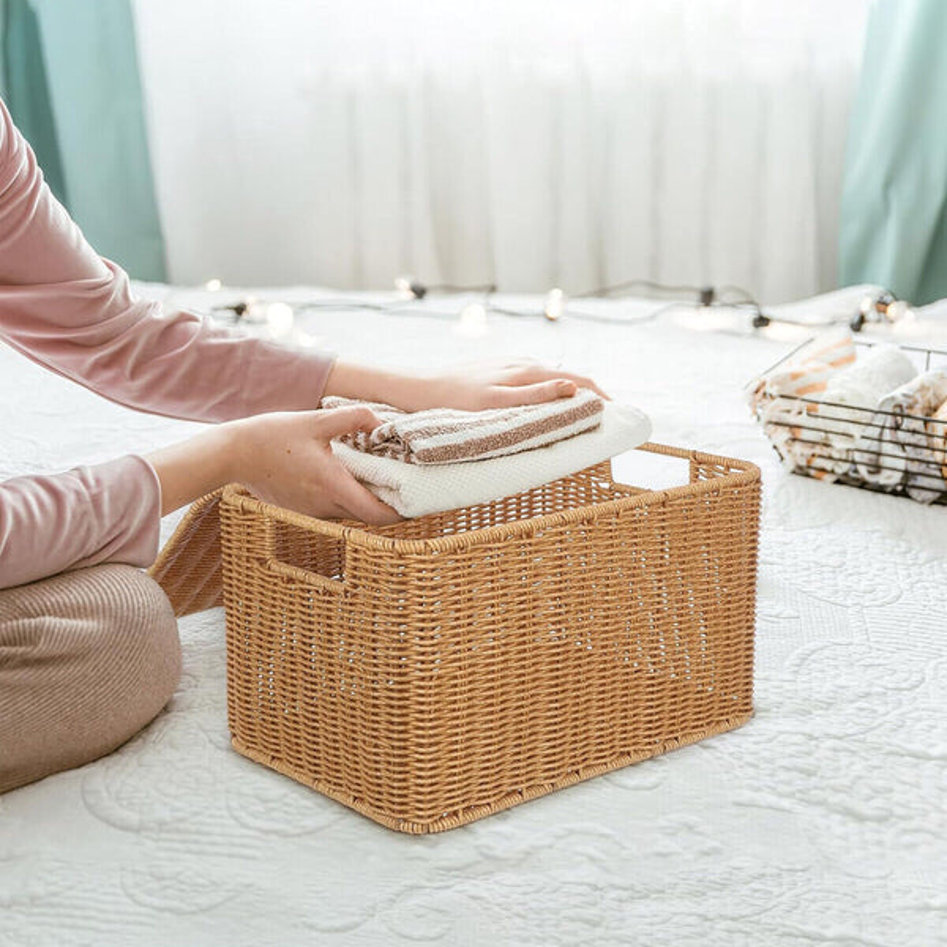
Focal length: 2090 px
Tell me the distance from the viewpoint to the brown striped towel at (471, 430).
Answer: Roughly 4.6 ft.
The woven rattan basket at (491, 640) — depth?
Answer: Looks like 4.4 ft.
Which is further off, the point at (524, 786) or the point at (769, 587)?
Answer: The point at (769, 587).
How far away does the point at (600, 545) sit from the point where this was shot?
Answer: 4.5 ft or so.
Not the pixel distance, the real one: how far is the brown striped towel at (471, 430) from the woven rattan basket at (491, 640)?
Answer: Roughly 0.5 ft.
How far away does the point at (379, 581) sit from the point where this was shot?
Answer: 4.3 ft or so.
